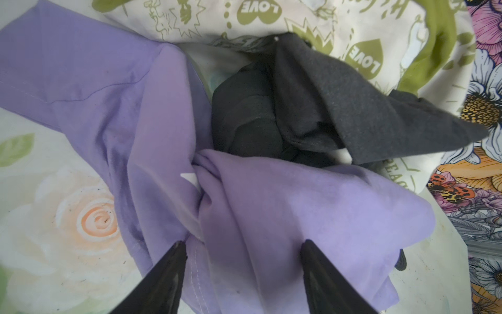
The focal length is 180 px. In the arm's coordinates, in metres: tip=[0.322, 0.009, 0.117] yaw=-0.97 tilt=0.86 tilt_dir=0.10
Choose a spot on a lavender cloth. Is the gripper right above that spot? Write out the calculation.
Lavender cloth: at (112, 87)
Where the gripper would land: (243, 253)
Error right in the image ~ -0.084 m
Error up in the image ~ 0.116 m
Image right, in the arm's axes = (cos(yaw), sin(yaw)) = (cos(-0.97), sin(-0.97)) = (0.565, -0.825)
Image up, in the arm's axes = (-sin(yaw), cos(yaw)) = (0.825, 0.565)
Move = error right * image right + error up * image up = -0.084 * (0.565, -0.825) + 0.116 * (0.825, 0.565) = (0.048, 0.135) m
Goal = tip + move = (0.322, 0.009) + (0.048, 0.135) = (0.370, 0.144) m
Length of the move = sqrt(0.048**2 + 0.135**2) = 0.143 m
Lined up (within 0.02 m)? 0.143 >= 0.02, so no
